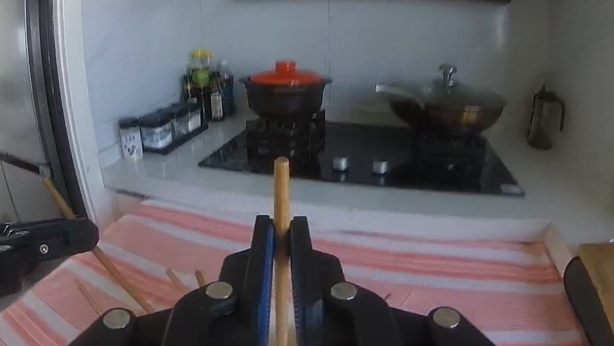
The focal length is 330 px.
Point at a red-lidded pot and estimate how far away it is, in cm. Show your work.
Location: (280, 92)
Edge pixels: (247, 94), (328, 83)
Apparent span = sqrt((328 - 247)^2 + (94 - 83)^2) = 82 px
Physical span: about 21.7 cm
Depth = focal length * physical span / apparent span = 330 * 21.7 / 82 = 87.3 cm
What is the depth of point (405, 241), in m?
0.564
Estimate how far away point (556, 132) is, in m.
0.764
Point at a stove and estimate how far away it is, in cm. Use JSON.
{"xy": [454, 163], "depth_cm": 72.2}
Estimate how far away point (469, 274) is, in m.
0.452
